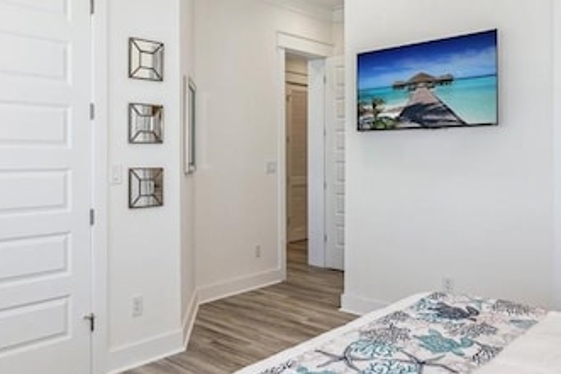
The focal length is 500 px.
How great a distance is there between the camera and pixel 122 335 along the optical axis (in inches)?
120

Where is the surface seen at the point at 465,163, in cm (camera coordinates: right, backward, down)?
(126, -356, -17)

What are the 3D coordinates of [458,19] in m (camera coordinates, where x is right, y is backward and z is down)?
(1.23, -3.54, -1.18)

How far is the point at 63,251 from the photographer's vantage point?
2744mm

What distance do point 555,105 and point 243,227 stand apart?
280 centimetres

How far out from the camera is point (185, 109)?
3646 millimetres

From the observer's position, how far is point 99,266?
2.89 metres

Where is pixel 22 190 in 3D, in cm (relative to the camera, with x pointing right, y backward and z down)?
(-135, -256, 1)

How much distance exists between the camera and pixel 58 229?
2.71 m

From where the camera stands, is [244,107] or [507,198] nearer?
[507,198]

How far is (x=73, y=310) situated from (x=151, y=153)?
3.36ft

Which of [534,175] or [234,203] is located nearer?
[534,175]

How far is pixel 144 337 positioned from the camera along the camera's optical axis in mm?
3170

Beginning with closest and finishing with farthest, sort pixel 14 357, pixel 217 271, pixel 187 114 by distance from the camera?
pixel 14 357 < pixel 187 114 < pixel 217 271

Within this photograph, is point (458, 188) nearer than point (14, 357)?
No

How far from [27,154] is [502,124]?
2900mm

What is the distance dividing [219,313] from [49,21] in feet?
8.56

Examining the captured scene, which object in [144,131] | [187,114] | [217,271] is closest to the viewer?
[144,131]

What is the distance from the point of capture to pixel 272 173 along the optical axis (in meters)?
5.18

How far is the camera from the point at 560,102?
3.15 metres

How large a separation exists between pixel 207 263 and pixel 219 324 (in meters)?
0.72

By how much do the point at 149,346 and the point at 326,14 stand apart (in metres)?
4.08

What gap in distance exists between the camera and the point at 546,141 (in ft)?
10.6
